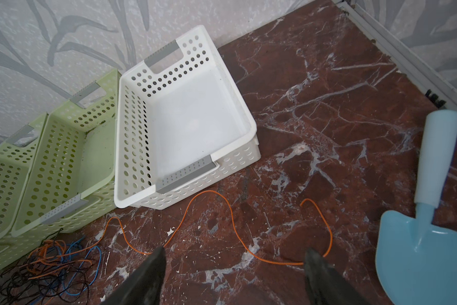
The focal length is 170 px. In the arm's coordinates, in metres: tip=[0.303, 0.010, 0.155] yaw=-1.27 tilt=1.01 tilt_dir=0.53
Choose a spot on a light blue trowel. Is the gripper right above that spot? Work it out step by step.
Light blue trowel: at (424, 254)
Where the gripper would land: (275, 257)
Gap right in the image ≈ 0.146 m
Gap up in the image ≈ 0.004 m
Image right, in the arm's axes = (cos(yaw), sin(yaw)) = (cos(-1.27), sin(-1.27)) = (0.296, -0.955)
Image up, in the arm's axes = (-sin(yaw), cos(yaw)) = (0.955, 0.296)
Move = gap right * image right + gap up * image up = 0.146 * (0.296, -0.955) + 0.004 * (0.955, 0.296) = (0.047, -0.138) m
Goal = tip + move = (0.303, 0.010) + (0.047, -0.138) = (0.350, -0.128) m
Distance to move = sqrt(0.047^2 + (-0.138)^2) = 0.146 m
Lined up (within 0.02 m)? 0.146 >= 0.02, so no
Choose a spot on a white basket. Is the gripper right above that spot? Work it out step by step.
White basket: at (253, 138)
Where the gripper would land: (275, 257)
Gap right in the image ≈ -0.003 m
Gap up in the image ≈ 0.125 m
Image right, in the arm's axes = (cos(yaw), sin(yaw)) = (cos(-1.27), sin(-1.27)) = (0.296, -0.955)
Image up, in the arm's axes = (-sin(yaw), cos(yaw)) = (0.955, 0.296)
Move = gap right * image right + gap up * image up = -0.003 * (0.296, -0.955) + 0.125 * (0.955, 0.296) = (0.118, 0.040) m
Goal = tip + move = (0.303, 0.010) + (0.118, 0.040) = (0.421, 0.050) m
Distance to move = sqrt(0.118^2 + 0.040^2) = 0.125 m
Lined up (within 0.02 m)? 0.125 >= 0.02, so no
